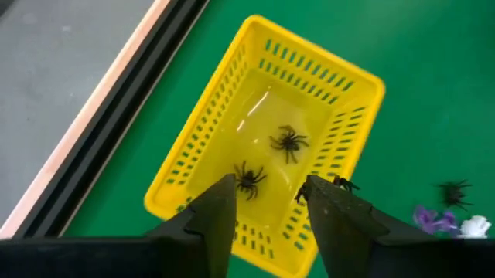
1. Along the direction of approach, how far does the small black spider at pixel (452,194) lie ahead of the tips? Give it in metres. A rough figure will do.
0.10 m
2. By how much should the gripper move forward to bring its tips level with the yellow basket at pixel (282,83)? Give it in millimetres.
133 mm
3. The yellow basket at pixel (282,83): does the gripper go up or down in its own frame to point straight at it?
up
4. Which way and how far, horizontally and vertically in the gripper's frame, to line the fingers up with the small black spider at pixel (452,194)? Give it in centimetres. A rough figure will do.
right by 18 cm, down by 7 cm
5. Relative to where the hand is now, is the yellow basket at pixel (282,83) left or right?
right
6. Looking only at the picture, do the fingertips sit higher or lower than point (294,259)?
higher
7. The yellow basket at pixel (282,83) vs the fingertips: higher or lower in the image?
higher
